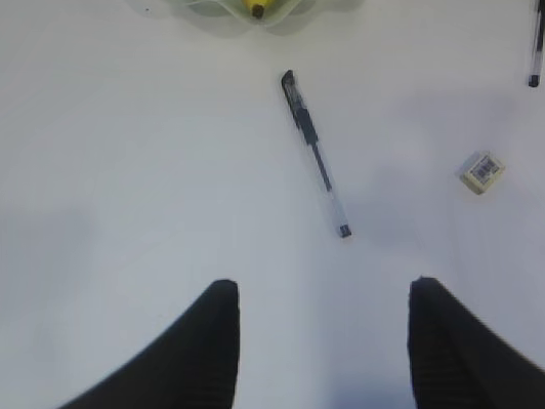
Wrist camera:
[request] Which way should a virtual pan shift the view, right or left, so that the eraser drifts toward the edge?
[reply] left
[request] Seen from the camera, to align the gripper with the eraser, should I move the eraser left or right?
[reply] left
